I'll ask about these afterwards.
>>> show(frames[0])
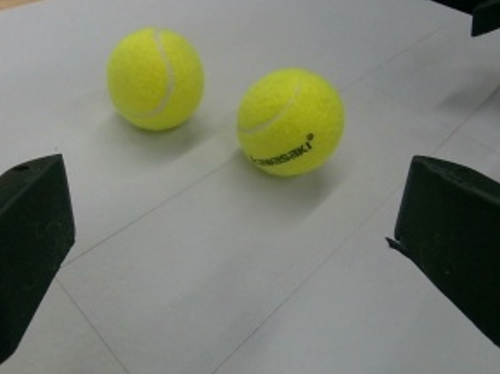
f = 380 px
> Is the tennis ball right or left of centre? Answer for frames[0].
left
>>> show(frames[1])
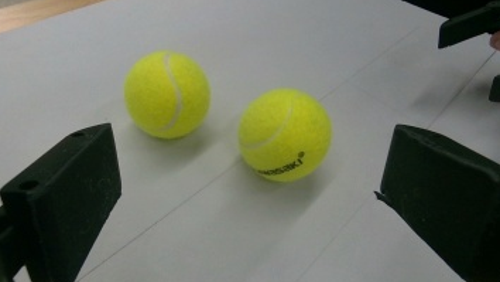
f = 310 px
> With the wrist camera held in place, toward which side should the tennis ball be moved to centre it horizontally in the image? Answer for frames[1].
right
